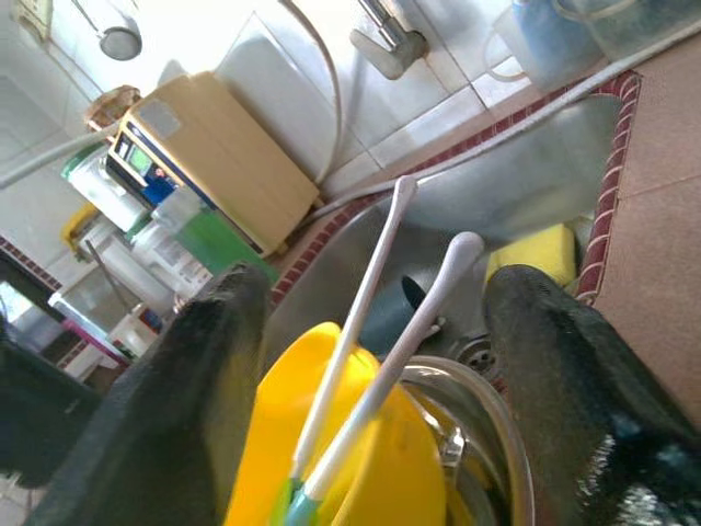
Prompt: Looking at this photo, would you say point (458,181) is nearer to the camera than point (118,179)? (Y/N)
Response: Y.

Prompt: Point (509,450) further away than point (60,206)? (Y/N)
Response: N.

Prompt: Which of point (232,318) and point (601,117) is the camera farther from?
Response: Point (601,117).

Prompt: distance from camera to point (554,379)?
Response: 6.9 cm.

